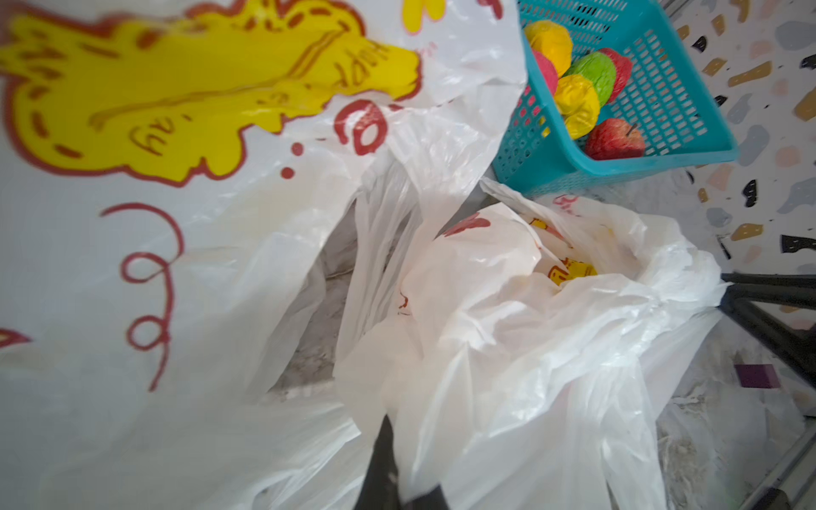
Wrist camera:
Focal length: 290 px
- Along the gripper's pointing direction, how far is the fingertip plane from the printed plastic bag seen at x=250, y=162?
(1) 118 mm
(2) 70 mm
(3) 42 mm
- (3) 42 mm
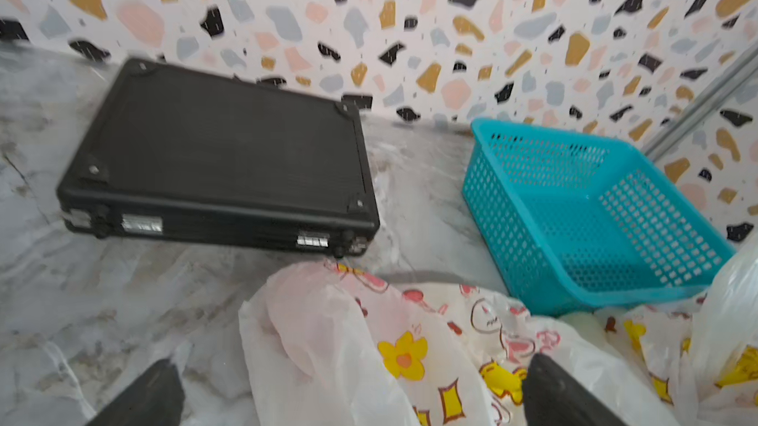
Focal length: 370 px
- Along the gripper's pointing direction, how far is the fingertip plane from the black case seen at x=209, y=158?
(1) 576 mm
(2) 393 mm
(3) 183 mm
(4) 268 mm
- (4) 268 mm
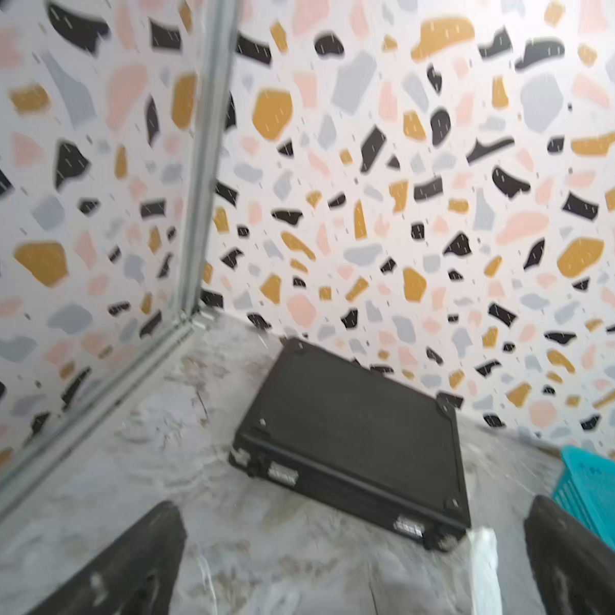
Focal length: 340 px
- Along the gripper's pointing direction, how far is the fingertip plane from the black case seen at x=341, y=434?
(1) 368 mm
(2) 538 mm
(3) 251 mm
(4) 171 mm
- (3) 251 mm
